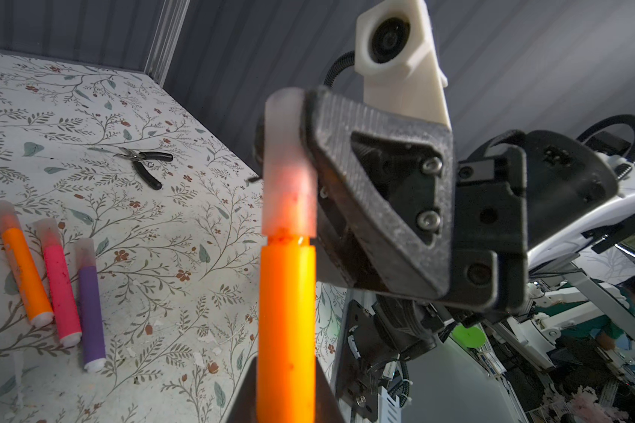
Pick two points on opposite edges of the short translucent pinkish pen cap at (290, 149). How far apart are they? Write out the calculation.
True size ≈ 3.6 cm
Edges: (289, 235), (292, 87)
Size in pixels = √((292 − 289)² + (235 − 87)²) = 148 px
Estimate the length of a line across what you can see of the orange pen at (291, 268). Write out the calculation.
True size ≈ 1.4 cm
Edges: (260, 268), (315, 269)
Size in pixels = √((315 − 260)² + (269 − 268)²) = 55 px
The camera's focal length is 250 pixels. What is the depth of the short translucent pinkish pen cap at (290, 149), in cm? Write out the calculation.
Depth = focal length × true size / size in pixels = 250 × 3.6 / 148 = 6.1 cm
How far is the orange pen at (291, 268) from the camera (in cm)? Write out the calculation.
Depth = focal length × true size / size in pixels = 250 × 1.4 / 55 = 6.4 cm
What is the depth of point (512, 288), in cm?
9.4
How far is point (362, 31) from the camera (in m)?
0.141
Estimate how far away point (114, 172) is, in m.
0.382
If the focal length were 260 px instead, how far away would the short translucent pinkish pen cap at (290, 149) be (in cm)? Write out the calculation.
Depth = focal length × true size / size in pixels = 260 × 3.6 / 148 = 6.3 cm
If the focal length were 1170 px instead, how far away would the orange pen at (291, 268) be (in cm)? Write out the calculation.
Depth = focal length × true size / size in pixels = 1170 × 1.4 / 55 = 29.8 cm
